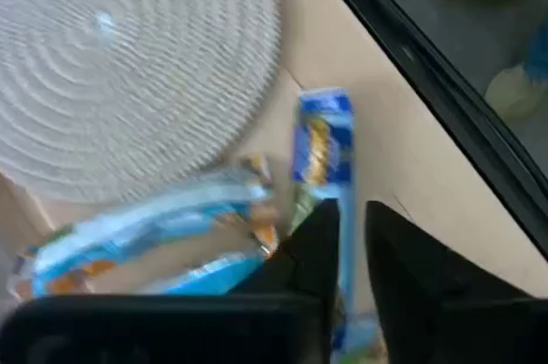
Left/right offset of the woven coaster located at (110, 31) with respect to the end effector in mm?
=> left by 142
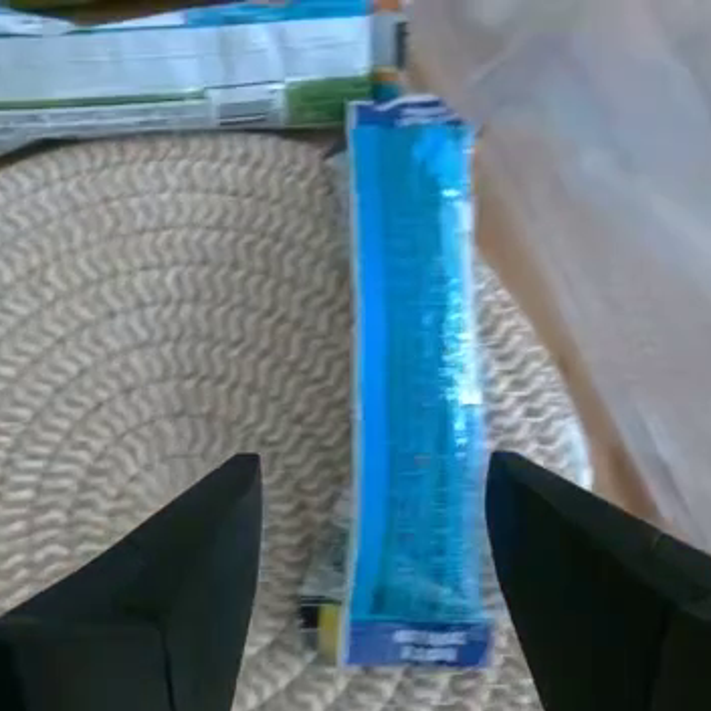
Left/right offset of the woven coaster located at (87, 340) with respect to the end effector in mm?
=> left by 64
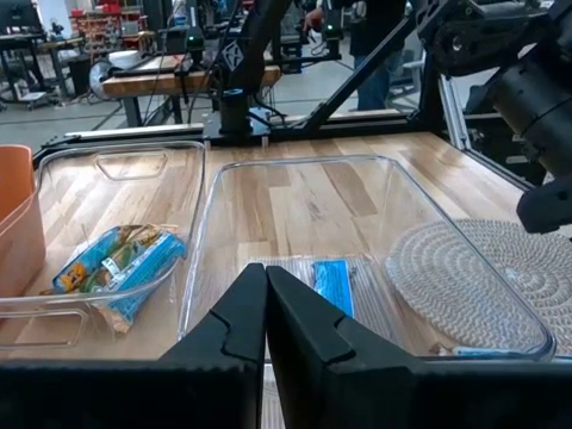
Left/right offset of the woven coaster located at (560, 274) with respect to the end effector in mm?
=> right by 276
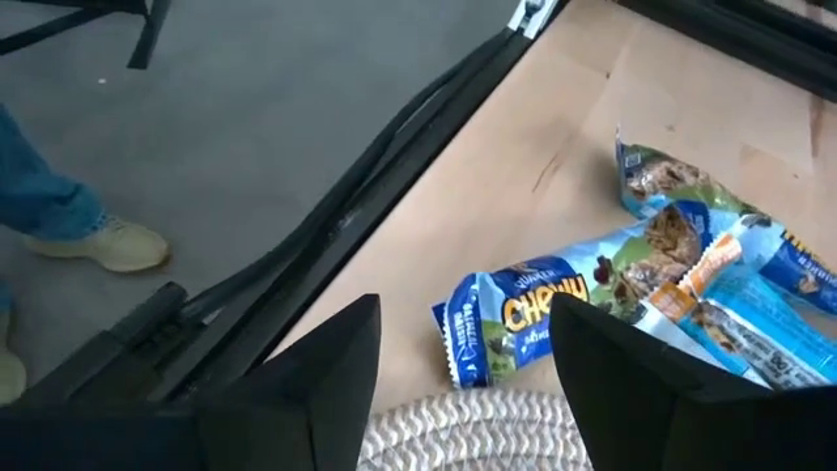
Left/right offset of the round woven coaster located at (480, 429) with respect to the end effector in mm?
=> right by 8
